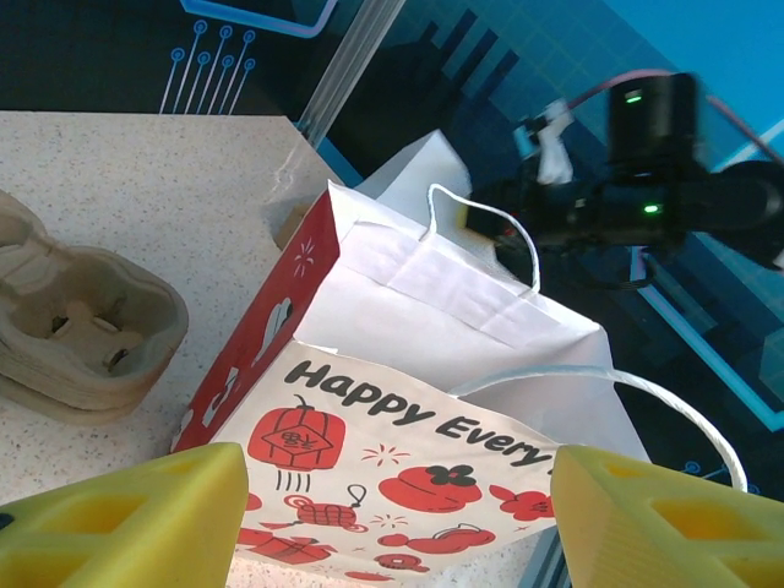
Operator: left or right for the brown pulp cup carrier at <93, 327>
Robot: left
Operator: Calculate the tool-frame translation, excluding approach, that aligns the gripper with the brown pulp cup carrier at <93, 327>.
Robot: left by 8.9 in / down by 4.3 in
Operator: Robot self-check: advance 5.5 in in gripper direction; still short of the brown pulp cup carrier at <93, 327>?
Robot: yes
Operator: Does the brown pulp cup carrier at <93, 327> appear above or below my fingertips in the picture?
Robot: above
